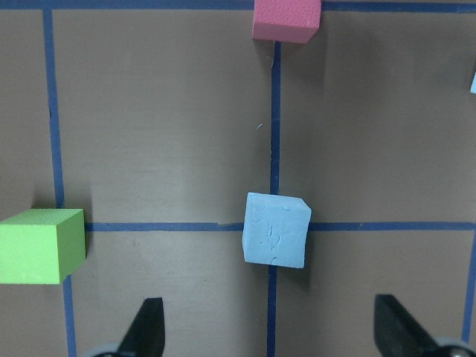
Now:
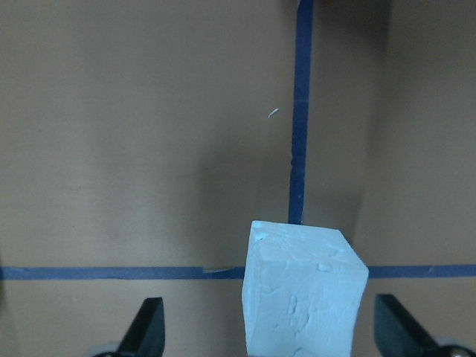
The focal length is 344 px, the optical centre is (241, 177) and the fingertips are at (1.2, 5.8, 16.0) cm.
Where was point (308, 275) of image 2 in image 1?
[277, 212]
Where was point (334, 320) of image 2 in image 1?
[293, 240]
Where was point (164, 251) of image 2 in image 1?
[194, 213]
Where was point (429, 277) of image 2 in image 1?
[361, 230]
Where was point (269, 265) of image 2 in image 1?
[256, 206]
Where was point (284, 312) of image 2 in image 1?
[265, 234]
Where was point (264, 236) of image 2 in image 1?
[254, 197]
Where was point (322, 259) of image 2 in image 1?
[285, 204]
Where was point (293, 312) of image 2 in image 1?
[270, 234]
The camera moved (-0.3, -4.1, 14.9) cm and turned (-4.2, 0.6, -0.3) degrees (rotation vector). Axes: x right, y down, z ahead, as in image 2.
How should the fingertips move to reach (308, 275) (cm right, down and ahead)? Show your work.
In image 1: (277, 212)
Lens distortion: small
Corrected for the turn = (277, 212) rotated by (4.2, -0.6, 0.3) degrees = (273, 187)
Disparity in y = 187 - 275 = -88 px
Pixels from centre = 187 - 177 = 10 px
Depth = (focal length * move down - pixels from centre * move ahead) / disparity = (344 * (-4.1) - 10 * 14.9) / (-88) = (-1410.4 - 149) / (-88) = -1559.4 / (-88) = 17.7 cm
Right of the camera = (x - centre x) * depth / focal length = (308 - 241) * 17.7 / 344 = 3.4 cm
Down from the camera = (y - centre y) * depth / focal length = (275 - 177) * 17.7 / 344 = 5.0 cm
From the fingertips = (right, down, depth) - fingertips = (3.4, 5.0, 17.7) - (1.2, 5.8, 16.0) = (2.2, -0.8, 1.7) cm
Is that point where the fingertips would close? no
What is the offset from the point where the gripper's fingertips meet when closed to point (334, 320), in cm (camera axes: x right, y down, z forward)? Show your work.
In image 1: (293, 240)
Lens distortion: small
Corrected for the turn = (293, 240) rotated by (4.2, -0.6, 0.3) degrees = (289, 214)
Disparity in y = 214 - 320 = -106 px
Pixels from centre = 214 - 177 = 37 px
Depth = (focal length * move down - pixels from centre * move ahead) / disparity = (344 * (-4.1) - 37 * 14.9) / (-106) = (-1410.4 - 551.3) / (-106) = -1961.7 / (-106) = 18.5 cm
Right of the camera = (x - centre x) * depth / focal length = (334 - 241) * 18.5 / 344 = 5.0 cm
Down from the camera = (y - centre y) * depth / focal length = (320 - 177) * 18.5 / 344 = 7.7 cm
From the fingertips = (right, down, depth) - fingertips = (5.0, 7.7, 18.5) - (1.2, 5.8, 16.0) = (3.8, 1.9, 2.5) cm
Is that point where the fingertips would close? no
